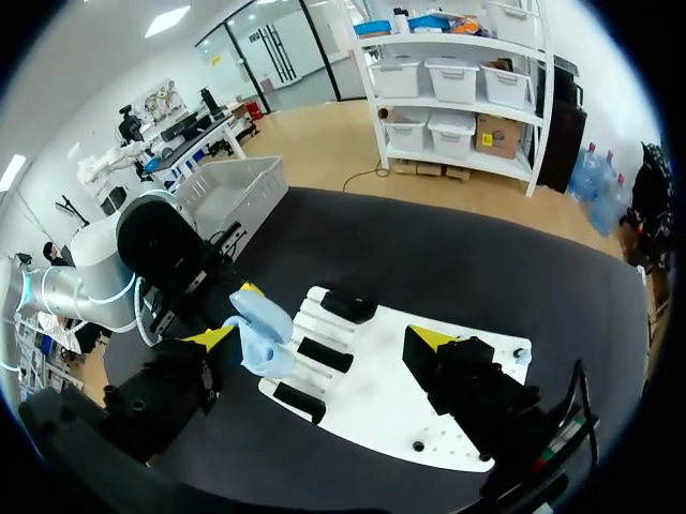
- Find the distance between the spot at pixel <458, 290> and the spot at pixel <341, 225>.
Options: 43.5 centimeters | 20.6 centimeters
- 20.6 centimeters
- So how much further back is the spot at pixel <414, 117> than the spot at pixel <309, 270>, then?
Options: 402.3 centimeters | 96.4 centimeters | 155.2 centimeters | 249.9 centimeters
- 96.4 centimeters
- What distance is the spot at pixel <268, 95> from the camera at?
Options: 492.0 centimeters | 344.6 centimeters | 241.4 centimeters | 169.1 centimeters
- 344.6 centimeters
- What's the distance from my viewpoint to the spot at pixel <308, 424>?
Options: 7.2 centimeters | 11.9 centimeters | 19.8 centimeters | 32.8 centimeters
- 19.8 centimeters
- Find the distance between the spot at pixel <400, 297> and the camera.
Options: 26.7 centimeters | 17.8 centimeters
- 26.7 centimeters
